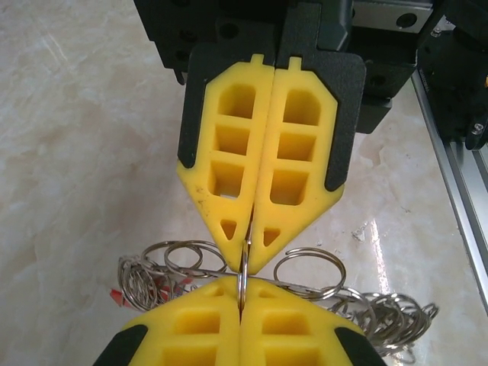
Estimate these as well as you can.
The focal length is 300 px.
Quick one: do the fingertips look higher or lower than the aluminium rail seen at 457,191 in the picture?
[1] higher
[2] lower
[2] lower
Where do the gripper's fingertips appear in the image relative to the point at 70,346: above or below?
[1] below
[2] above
[2] above
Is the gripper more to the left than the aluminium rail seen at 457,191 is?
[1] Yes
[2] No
[1] Yes
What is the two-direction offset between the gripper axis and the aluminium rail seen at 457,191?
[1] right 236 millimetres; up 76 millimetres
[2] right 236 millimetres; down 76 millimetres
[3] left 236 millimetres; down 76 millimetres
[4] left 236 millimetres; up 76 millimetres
[2] right 236 millimetres; down 76 millimetres
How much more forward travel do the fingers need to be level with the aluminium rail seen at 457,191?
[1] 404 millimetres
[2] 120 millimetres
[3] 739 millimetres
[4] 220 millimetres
[4] 220 millimetres
